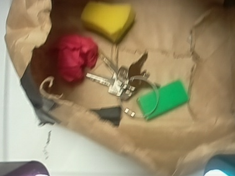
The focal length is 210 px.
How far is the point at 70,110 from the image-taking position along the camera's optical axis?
0.467ft

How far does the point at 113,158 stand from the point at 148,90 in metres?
0.099

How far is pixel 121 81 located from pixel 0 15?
0.191 meters

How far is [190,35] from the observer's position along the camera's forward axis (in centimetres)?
27.9

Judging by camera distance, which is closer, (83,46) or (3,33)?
(83,46)

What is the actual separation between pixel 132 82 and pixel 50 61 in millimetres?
106

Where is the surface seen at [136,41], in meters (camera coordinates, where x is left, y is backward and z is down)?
(-0.025, -0.279, -0.063)

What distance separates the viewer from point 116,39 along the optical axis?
0.855ft

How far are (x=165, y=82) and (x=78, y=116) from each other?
161 mm

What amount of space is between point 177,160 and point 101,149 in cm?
13.7

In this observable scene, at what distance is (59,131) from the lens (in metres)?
0.265

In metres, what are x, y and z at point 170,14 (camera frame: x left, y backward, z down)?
(-0.072, -0.282, -0.101)

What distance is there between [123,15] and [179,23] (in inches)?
3.27

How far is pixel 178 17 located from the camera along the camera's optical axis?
281 mm

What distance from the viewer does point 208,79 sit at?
271 millimetres

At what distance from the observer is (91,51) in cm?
24.9

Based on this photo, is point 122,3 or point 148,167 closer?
point 148,167

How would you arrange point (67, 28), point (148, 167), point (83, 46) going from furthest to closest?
1. point (67, 28)
2. point (83, 46)
3. point (148, 167)

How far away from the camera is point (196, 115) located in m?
0.265

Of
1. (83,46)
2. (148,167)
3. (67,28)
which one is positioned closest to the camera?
(148,167)

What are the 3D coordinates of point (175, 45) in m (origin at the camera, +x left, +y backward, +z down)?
(-0.078, -0.278, -0.058)

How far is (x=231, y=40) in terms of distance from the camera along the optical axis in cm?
27.3
